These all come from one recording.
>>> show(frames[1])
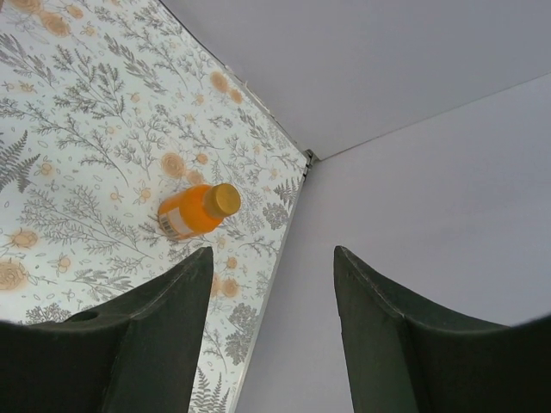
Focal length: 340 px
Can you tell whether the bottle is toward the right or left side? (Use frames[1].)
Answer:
left
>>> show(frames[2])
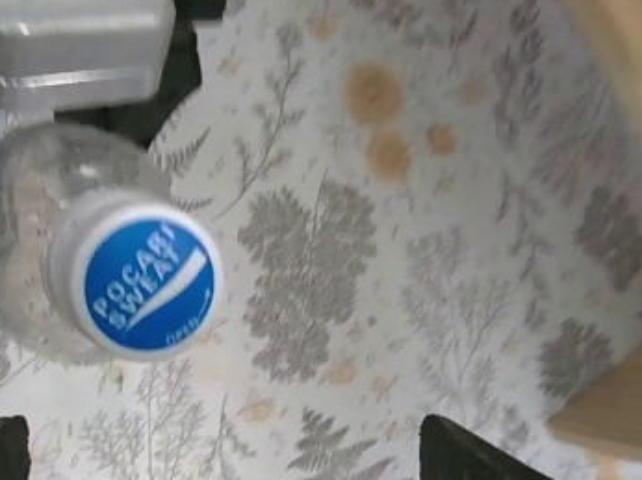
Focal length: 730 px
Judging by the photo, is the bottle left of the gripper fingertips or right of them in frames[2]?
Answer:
left
